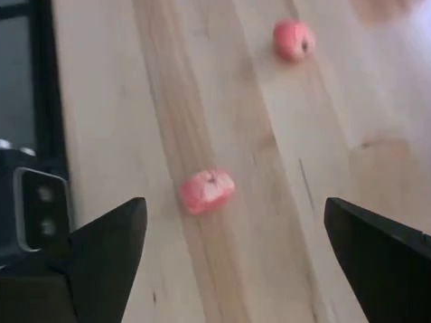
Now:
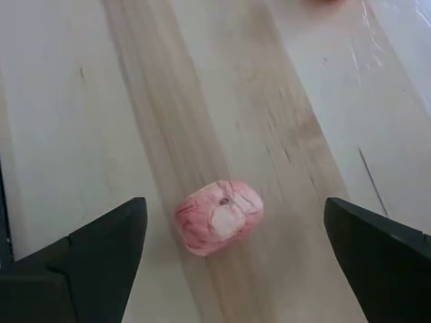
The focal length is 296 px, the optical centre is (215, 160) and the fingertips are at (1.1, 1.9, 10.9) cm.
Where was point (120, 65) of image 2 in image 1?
[150, 88]
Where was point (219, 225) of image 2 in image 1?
[207, 195]
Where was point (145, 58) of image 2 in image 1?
[168, 85]
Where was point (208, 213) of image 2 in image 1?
[200, 188]
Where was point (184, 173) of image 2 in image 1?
[187, 163]
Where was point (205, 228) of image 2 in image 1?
[198, 196]
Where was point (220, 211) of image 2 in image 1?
[208, 186]
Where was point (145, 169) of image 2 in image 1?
[161, 158]
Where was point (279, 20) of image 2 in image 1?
[259, 71]
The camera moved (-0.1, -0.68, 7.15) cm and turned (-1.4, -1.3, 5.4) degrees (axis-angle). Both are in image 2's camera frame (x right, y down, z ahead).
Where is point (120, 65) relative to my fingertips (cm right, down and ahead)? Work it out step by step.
Match in image 1: (150, 88)
Lens distortion: small
Without the rotation = (150, 88) rotated by (1.4, 1.3, -5.4) degrees = (150, 87)
Shift in x = 150 − 120 = 30 px
Pixels from centre = 150 − 215 = -65 px
Depth = (focal length × move right − pixels from centre × move ahead) ÷ shift = (296 × (-0.1) − (-65) × 7.15) ÷ 30 = (-29.6 − (-464.75)) ÷ 30 = 435.15 ÷ 30 = 14.5 cm
Right of the camera = (x − centre x) × depth ÷ focal length = (120 − 215) × 14.5 ÷ 296 = -4.7 cm
Down from the camera = (y − centre y) × depth ÷ focal length = (65 − 160) × 14.5 ÷ 296 = -4.7 cm
From the fingertips = (right, down, depth) − fingertips = (-4.7, -4.7, 14.5) − (1.1, 1.9, 10.9) = (-5.8, -6.6, 3.6) cm
If I closed now, would that point be between the fingertips? no
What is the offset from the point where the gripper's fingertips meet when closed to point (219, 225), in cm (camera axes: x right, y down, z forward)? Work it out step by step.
Match in image 1: (207, 195)
Lens distortion: small
Without the rotation = (207, 195) rotated by (1.4, 1.3, -5.4) degrees = (217, 188)
Shift in y = 188 − 225 = -37 px
Pixels from centre = 188 − 160 = 28 px
Depth = (focal length × move down − pixels from centre × move ahead) ÷ shift = (296 × (-0.68) − 28 × 7.15) ÷ (-37) = (-201.28 − 200.2) ÷ (-37) = -401.48 ÷ (-37) = 10.9 cm
Right of the camera = (x − centre x) × depth ÷ focal length = (219 − 215) × 10.9 ÷ 296 = 0.1 cm
Down from the camera = (y − centre y) × depth ÷ focal length = (225 − 160) × 10.9 ÷ 296 = 2.4 cm
From the fingertips = (right, down, depth) − fingertips = (0.1, 2.4, 10.9) − (1.1, 1.9, 10.9) = (-1.0, 0.5, 0.0) cm
If I closed now, would that point be between the fingertips? yes
